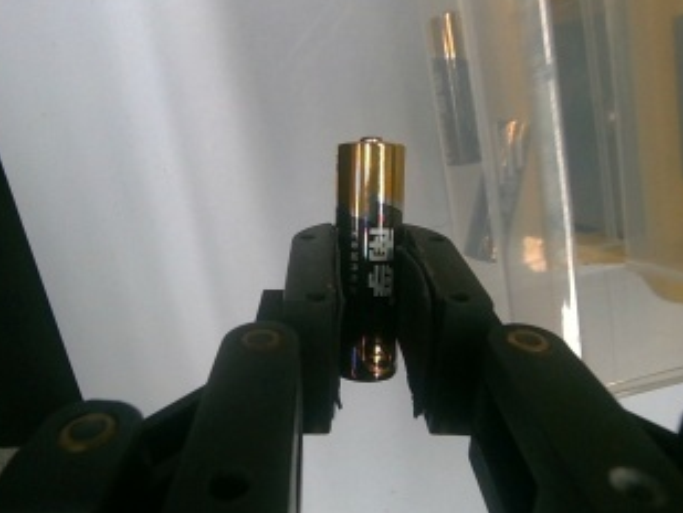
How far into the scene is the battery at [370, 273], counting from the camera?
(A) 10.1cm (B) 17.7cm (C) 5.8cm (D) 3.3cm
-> A
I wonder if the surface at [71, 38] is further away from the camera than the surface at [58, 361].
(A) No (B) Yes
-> A
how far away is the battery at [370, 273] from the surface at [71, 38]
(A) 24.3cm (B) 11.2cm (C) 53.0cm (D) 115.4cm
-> A
